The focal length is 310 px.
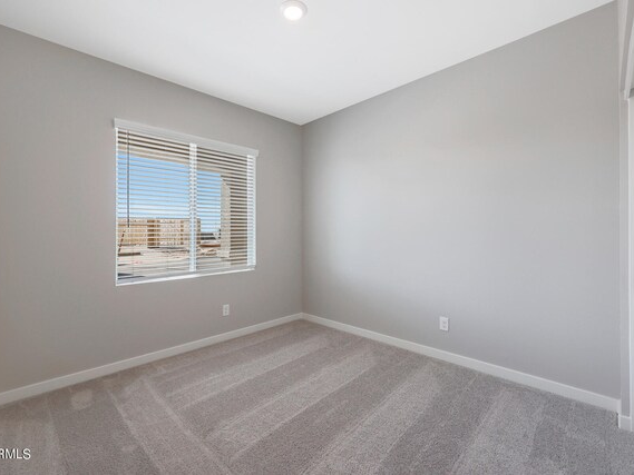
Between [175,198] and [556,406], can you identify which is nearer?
[556,406]

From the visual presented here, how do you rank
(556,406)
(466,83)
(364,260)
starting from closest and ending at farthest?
(556,406) < (466,83) < (364,260)

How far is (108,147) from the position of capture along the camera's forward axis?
2.56 meters

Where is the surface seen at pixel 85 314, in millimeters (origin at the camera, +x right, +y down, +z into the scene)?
(-1878, 623, 2462)

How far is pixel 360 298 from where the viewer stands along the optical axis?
141 inches

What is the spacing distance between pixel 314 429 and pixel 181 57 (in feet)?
9.73

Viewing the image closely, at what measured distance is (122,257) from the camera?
2.69 m

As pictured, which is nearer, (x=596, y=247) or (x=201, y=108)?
(x=596, y=247)

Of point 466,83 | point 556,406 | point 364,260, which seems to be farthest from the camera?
point 364,260

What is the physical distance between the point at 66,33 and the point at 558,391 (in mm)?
4429

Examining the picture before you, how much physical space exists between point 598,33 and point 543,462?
269 cm

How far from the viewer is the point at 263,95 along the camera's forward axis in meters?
3.26

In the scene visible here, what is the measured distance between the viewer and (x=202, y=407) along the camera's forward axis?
2.10m

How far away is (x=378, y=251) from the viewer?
134 inches

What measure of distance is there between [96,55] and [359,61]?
2166 mm

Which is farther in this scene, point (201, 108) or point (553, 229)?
point (201, 108)

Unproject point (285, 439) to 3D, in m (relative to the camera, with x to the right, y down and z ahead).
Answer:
(-0.18, 1.18, 1.80)

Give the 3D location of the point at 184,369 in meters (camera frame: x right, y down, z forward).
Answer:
(-1.15, 1.15, 2.66)

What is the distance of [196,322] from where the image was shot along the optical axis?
314 centimetres

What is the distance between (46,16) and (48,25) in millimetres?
103

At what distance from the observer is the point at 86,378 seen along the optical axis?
2.44 metres

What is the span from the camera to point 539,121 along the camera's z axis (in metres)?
2.38

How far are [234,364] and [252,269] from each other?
116 centimetres
